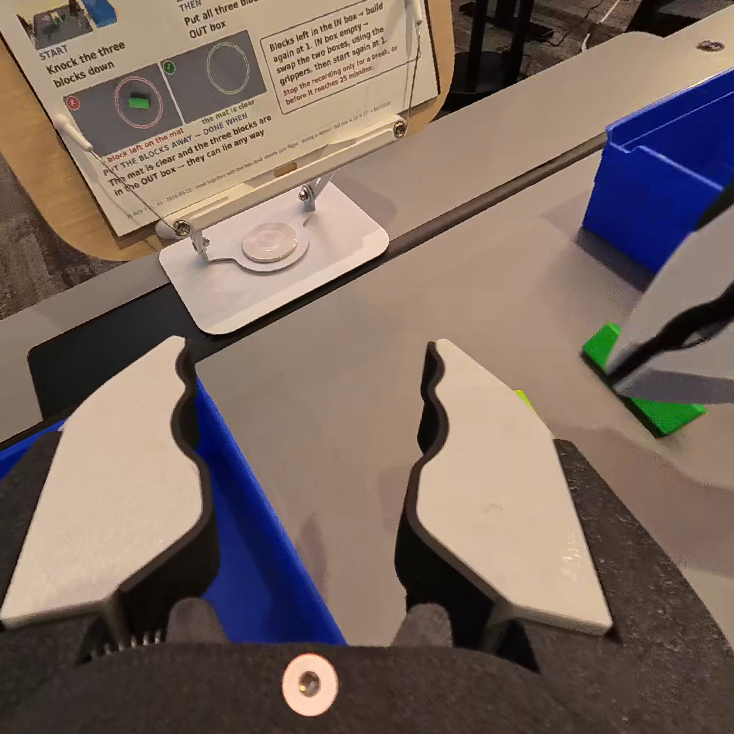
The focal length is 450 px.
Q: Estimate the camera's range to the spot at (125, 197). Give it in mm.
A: Its depth is about 292 mm.
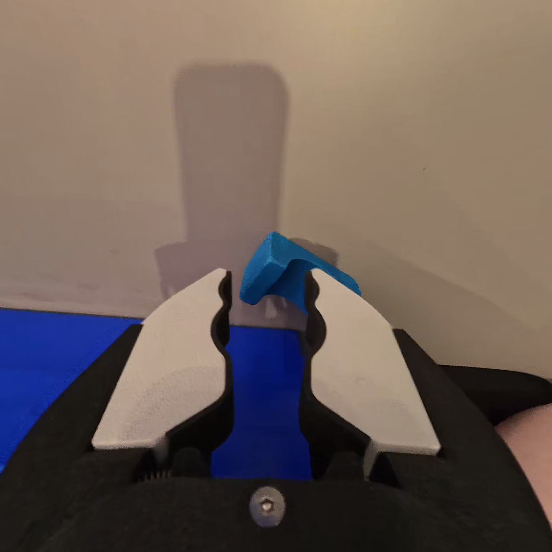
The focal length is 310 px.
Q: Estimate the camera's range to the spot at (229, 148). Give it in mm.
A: Its depth is about 143 mm.
